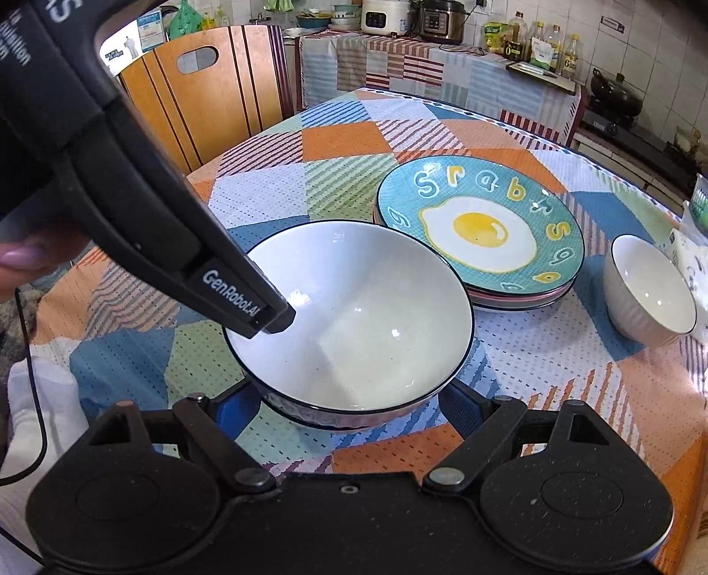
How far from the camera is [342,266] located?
171 millimetres

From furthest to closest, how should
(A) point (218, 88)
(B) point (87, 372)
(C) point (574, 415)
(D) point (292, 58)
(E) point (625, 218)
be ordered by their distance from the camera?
(D) point (292, 58), (A) point (218, 88), (E) point (625, 218), (B) point (87, 372), (C) point (574, 415)

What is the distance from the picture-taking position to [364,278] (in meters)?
0.171

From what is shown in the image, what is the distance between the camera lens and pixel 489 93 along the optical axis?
1.002 m

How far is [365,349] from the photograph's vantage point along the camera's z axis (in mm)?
161

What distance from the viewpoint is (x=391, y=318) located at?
16.5 cm

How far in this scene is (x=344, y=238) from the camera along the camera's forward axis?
170 millimetres

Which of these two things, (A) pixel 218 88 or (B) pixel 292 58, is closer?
(A) pixel 218 88

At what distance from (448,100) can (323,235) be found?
4.399ft

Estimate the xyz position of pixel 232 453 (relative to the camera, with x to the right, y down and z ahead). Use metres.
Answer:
(-0.025, 0.032, 0.064)

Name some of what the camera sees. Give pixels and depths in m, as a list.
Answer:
- wooden chair [213,97]: 0.542 m

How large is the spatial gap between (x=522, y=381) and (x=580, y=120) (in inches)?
50.12

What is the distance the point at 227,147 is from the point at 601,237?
0.712 meters

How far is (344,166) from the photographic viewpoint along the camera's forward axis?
1.310 ft

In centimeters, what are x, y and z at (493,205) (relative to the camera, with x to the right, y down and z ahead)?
(15.1, -10.7, 31.0)

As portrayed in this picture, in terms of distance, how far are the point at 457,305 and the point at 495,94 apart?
129.0 centimetres

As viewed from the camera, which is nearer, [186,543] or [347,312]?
[186,543]

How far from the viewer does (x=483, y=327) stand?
0.824 feet
